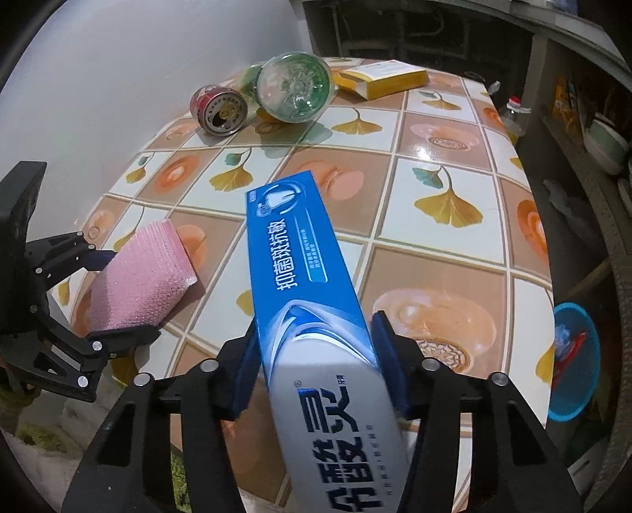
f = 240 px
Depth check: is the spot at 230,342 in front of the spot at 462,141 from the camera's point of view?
Yep.

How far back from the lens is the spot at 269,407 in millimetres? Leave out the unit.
121

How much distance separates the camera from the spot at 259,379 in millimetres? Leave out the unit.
129

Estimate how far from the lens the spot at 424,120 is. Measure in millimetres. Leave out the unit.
241

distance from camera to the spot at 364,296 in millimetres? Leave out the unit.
147

